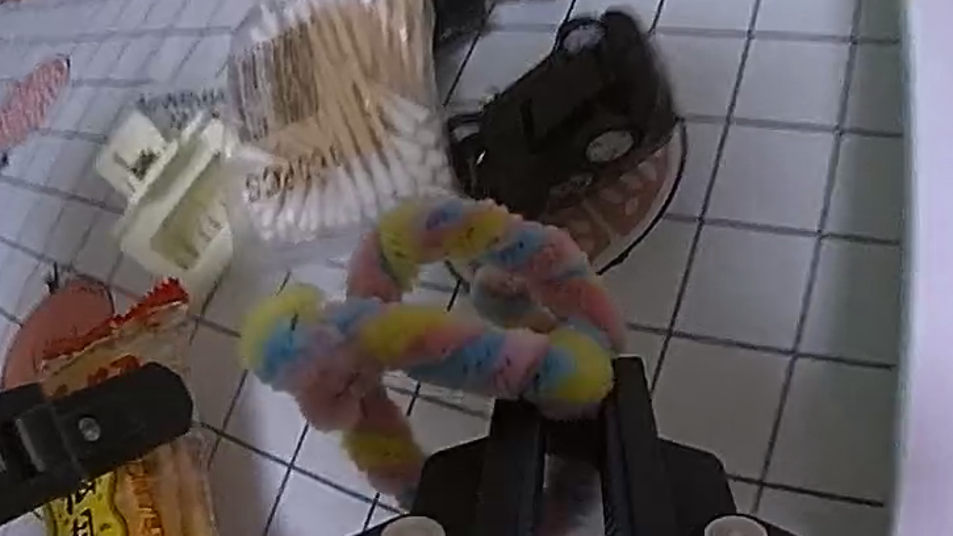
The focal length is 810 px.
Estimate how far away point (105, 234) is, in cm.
28.2
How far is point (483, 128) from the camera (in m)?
0.208
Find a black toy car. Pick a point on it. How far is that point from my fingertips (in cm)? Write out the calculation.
Where the fingertips would meet: pixel (567, 390), depth ~ 12.9 cm
Black toy car: pixel (586, 111), depth ~ 18.3 cm
Ahead = object depth - fingertip depth = 18.3 - 12.9 = 5.4 cm
Right of the fingertips ~ 0.5 cm
Down from the fingertips ~ -4.9 cm
Distance = sqrt(ahead**2 + right**2 + down**2) = sqrt(5.4**2 + 0.5**2 + (-4.9)**2) = 7.3 cm
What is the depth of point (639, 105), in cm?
17.6
